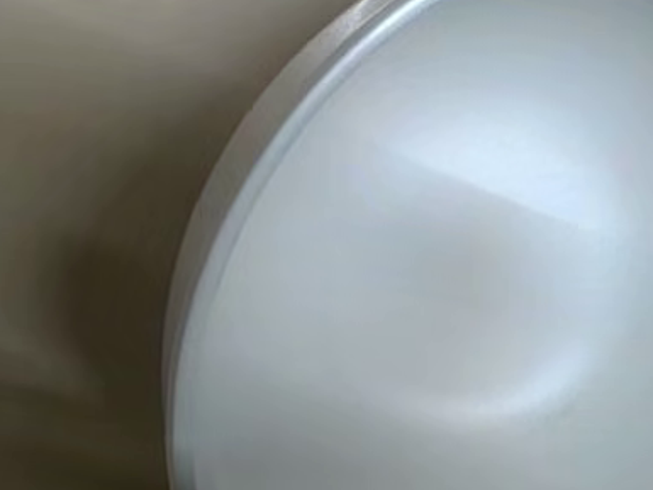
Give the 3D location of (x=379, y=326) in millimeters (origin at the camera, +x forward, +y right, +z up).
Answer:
(178, 8, -13)

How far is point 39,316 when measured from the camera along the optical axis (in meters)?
0.179

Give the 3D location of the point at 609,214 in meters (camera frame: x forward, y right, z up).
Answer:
(0.182, 0.045, 0.005)

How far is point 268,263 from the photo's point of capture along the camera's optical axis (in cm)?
17.0

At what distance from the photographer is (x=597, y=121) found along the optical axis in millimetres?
175

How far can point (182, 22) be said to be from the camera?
17.3 cm

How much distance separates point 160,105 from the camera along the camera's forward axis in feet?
0.578

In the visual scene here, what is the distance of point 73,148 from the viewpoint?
17.4 cm

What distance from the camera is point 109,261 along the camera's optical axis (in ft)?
0.591

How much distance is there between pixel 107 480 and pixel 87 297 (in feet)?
0.111

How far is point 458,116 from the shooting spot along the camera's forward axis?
0.573 feet

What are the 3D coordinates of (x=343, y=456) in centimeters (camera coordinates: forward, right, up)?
(17.2, 0.2, -3.3)

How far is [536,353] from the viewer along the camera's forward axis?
18.6cm
